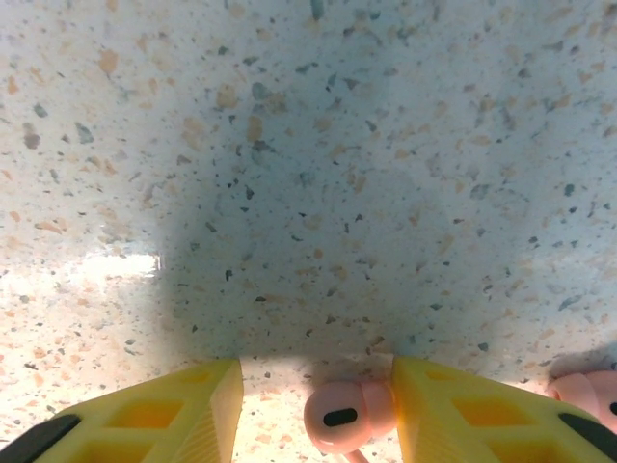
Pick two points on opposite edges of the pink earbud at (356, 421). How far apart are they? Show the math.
True size ≈ 2.2 cm
Endpoints: (305, 423), (395, 421)
Size in pixels = √((395 - 305)² + (423 - 421)²) = 90 px
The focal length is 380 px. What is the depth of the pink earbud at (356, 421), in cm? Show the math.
Depth = focal length · true size / size in pixels = 380 · 2.2 / 90 = 9.3 cm
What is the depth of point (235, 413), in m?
0.089
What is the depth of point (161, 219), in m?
0.074
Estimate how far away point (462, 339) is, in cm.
8.8
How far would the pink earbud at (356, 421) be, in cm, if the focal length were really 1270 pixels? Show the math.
Depth = focal length · true size / size in pixels = 1270 · 2.2 / 90 = 31.0 cm
